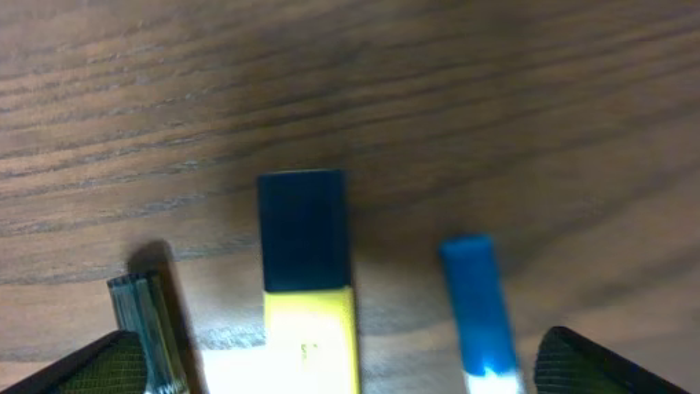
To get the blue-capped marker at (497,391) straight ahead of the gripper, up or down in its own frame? Move down.
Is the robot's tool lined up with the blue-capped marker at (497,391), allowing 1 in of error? Nope.
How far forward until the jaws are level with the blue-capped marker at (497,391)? 1.9 cm in the pointing direction.
